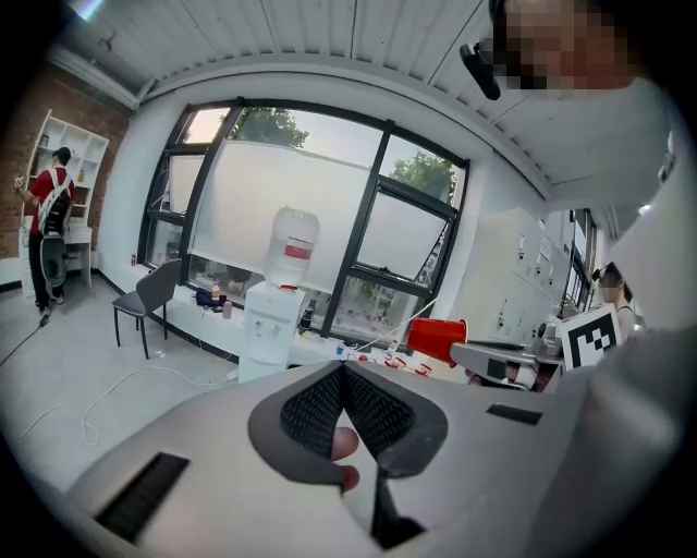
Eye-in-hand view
[INFO] farther item, the cup at (438, 339) vs the spot at pixel (469, 181): The spot at pixel (469, 181).
[INFO] the spot at pixel (248, 353) depth value: 0.85 metres.
[INFO] sensor-to-spot at pixel (448, 254) distance: 1.44 metres.
[INFO] the spot at pixel (300, 273) distance from lens: 0.90 metres.
[INFO] the cup at (438, 339) / the spot at pixel (438, 267) distance: 1.54 metres.
[INFO] the spot at pixel (438, 267) observed depth: 1.51 metres.
